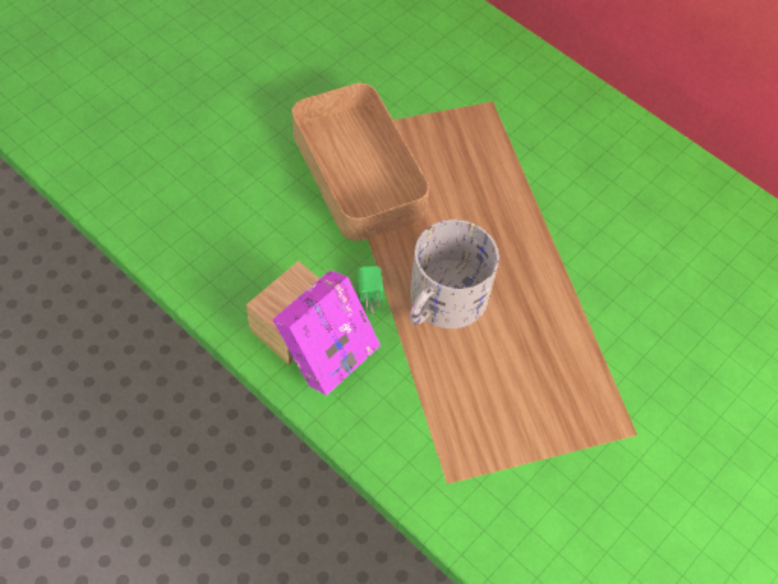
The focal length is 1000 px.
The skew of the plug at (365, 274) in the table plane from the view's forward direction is 9 degrees.
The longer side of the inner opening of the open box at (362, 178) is 0.189 m.
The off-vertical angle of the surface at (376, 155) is 90 degrees.
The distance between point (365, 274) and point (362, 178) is 0.154 m.
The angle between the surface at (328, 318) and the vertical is 32 degrees.
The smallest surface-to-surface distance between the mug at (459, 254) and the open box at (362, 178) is 0.060 m.
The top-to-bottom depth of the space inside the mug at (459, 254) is 0.078 m.
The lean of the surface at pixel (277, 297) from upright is 90 degrees.
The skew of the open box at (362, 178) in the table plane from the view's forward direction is 29 degrees.
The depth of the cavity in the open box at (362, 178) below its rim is 0.043 m.
